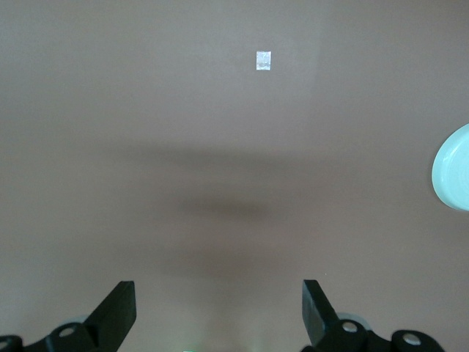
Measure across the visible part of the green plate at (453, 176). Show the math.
Physical size ≈ 14.0 cm
Edges: (450, 136), (450, 207)
Size in the image = 207 - 136 = 71 px
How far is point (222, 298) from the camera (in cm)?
61.5
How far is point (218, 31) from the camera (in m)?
0.47
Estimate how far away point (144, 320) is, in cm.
63.2
